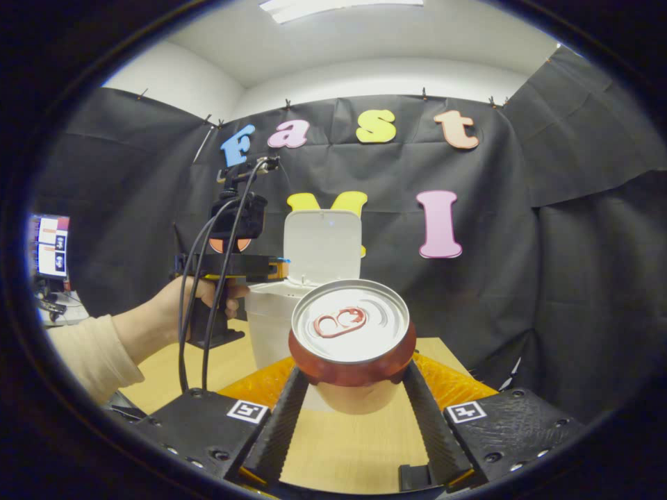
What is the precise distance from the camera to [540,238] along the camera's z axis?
0.579 metres

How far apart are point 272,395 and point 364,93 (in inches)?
54.03

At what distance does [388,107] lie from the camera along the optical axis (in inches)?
34.65

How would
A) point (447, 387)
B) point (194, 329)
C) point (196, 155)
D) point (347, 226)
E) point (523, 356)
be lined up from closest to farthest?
point (447, 387), point (194, 329), point (347, 226), point (523, 356), point (196, 155)

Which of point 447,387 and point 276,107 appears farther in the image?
point 276,107

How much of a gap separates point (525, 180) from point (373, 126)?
74.4 cm

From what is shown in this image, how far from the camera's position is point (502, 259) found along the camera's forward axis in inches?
26.69

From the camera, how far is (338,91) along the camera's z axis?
0.984 metres

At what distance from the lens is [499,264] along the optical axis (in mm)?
684

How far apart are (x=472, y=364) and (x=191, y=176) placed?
179.8 cm

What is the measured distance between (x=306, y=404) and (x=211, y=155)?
4.620ft

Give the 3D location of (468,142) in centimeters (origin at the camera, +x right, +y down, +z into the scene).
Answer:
(57.1, -55.1, 73.6)

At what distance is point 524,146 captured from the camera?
578mm

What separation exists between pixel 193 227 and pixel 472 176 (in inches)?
53.45

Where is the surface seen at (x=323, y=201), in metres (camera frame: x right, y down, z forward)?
(-0.045, -0.230, 0.920)

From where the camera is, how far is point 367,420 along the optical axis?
1.051 ft

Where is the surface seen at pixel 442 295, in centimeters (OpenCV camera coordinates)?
(40.9, 19.6, 75.8)

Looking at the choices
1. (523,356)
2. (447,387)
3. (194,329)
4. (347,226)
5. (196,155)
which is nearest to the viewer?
(447,387)

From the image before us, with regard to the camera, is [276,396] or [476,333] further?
[476,333]

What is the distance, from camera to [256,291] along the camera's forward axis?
0.366m

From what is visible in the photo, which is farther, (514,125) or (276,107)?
(276,107)

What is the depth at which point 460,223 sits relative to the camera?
74.1 cm

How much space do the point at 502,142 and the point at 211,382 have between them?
1429 mm
